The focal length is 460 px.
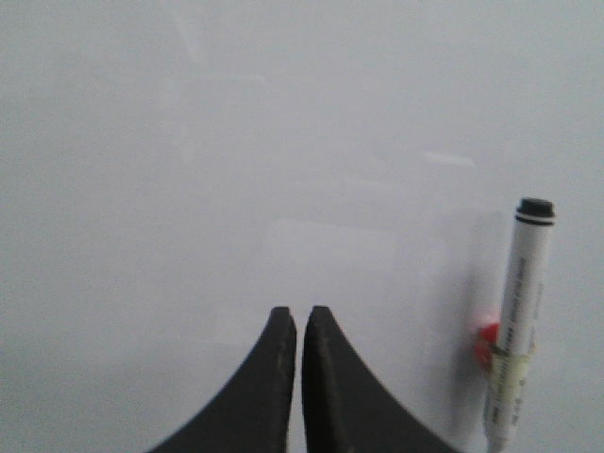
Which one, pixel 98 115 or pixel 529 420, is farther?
pixel 529 420

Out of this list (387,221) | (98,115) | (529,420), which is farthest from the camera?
(529,420)

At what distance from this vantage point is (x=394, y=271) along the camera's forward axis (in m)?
0.215

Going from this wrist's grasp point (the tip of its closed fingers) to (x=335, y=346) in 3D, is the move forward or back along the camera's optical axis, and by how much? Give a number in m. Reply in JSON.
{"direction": "back", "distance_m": 0.024}

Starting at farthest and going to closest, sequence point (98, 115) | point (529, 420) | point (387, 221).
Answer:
point (529, 420) → point (387, 221) → point (98, 115)

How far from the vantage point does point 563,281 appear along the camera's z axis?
0.223 meters

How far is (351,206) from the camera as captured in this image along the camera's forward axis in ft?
0.684

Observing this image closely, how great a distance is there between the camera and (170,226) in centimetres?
19.9

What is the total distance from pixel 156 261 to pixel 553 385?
202 mm

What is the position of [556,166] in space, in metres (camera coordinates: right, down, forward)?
(0.116, -0.019, 0.215)

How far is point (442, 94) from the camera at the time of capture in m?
0.203

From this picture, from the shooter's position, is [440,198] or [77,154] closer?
[77,154]

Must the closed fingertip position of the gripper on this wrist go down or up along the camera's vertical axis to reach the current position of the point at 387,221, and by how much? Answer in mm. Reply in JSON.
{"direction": "up", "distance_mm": 27}

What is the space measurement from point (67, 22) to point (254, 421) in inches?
6.89

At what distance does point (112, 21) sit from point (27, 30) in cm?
3.2

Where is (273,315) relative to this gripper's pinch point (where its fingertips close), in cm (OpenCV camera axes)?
(-0.6, -0.9, -1.3)

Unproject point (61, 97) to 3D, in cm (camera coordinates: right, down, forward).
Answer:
(-9.5, -4.4, 18.6)

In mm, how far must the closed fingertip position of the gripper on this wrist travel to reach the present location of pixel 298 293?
96

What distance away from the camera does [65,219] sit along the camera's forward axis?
0.637ft

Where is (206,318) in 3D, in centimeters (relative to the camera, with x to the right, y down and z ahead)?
(-4.3, 5.0, 20.9)

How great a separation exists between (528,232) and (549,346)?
6.6 centimetres

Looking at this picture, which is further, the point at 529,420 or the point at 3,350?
the point at 529,420

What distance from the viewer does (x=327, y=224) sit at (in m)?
0.208

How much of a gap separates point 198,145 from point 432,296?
12.8 centimetres

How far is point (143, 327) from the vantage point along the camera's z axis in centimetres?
20.7

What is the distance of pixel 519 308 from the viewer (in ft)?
0.702

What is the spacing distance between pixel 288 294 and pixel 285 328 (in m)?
0.114
